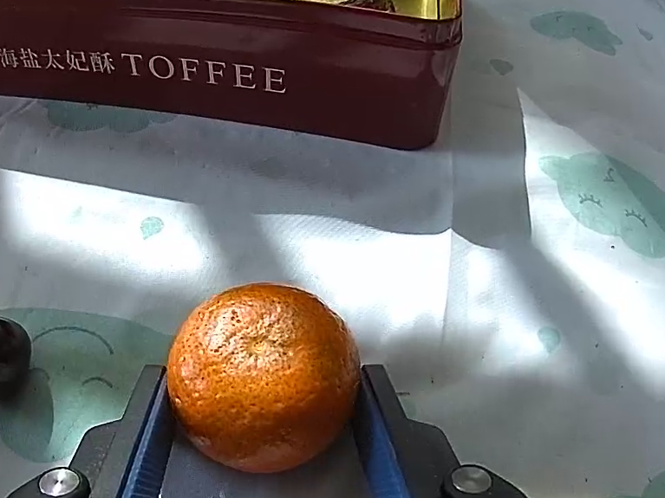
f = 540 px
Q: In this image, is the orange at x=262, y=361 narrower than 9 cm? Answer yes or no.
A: Yes.
